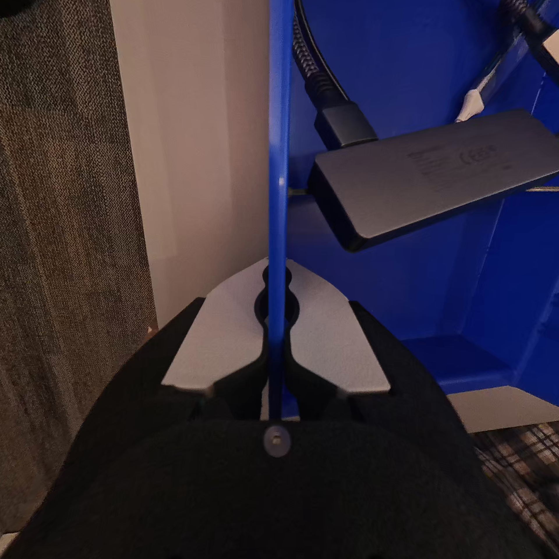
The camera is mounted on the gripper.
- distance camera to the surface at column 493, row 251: 19 cm
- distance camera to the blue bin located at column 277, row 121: 6 cm
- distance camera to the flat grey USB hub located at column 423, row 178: 8 cm
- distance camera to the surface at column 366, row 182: 7 cm
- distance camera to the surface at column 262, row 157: 15 cm
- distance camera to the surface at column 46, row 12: 62 cm
